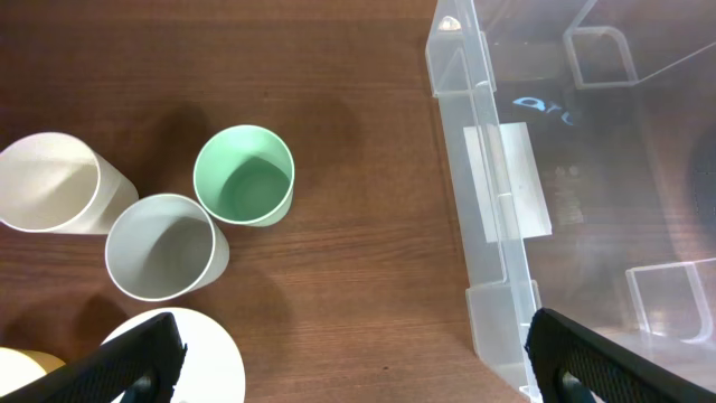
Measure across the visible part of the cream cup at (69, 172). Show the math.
Actual size ≈ 7.4 cm
Edge pixels: (69, 136), (69, 233)
Size in the image = 233 - 136 = 97 px
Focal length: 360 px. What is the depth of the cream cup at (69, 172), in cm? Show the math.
Distance = focal length × actual size / size in the image = 360 × 7.4 / 97 = 27.5 cm
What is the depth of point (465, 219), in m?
0.345
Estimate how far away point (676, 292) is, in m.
0.370
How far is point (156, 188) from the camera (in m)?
0.354
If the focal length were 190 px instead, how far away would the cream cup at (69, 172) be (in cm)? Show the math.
Distance = focal length × actual size / size in the image = 190 × 7.4 / 97 = 14.5 cm
